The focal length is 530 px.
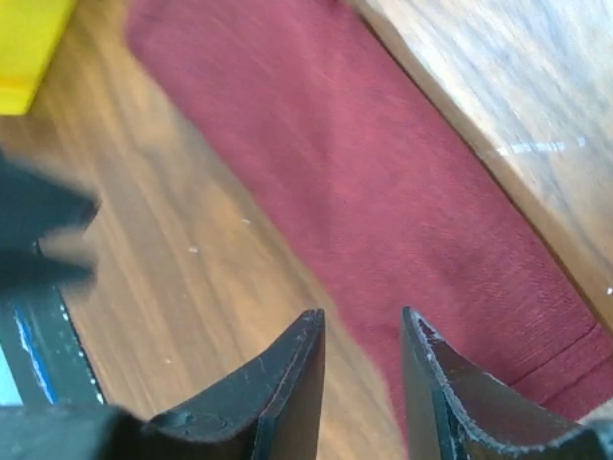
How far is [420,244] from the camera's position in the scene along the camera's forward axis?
0.206 metres

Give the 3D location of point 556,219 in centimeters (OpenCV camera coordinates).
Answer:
(8.9, -0.4, 18.0)

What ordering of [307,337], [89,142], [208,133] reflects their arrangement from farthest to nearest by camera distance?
[89,142], [208,133], [307,337]

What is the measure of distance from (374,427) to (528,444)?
213 mm

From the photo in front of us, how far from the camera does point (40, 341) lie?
44.0cm

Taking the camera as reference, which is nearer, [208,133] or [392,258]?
[392,258]

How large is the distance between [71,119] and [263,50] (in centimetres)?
19.6

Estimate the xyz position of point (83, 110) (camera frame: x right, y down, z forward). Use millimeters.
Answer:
(-148, -80, 373)

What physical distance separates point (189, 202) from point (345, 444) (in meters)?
0.159

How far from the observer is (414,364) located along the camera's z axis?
0.105 metres

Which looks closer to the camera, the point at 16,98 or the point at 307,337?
the point at 307,337

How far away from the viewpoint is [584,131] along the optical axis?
0.172 m

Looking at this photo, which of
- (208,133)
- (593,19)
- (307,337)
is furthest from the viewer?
(208,133)

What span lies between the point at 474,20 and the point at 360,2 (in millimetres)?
54

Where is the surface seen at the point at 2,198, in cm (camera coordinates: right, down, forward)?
(-8.5, -0.9, 15.7)

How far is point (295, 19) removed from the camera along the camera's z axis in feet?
0.775

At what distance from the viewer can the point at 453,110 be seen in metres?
0.202

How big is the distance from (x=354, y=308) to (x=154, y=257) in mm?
157

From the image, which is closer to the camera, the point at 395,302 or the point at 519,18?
the point at 519,18

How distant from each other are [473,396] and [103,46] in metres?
0.341

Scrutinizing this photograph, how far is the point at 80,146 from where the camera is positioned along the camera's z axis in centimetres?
37.9

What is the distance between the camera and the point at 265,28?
247 mm

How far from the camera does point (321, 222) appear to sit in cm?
23.8
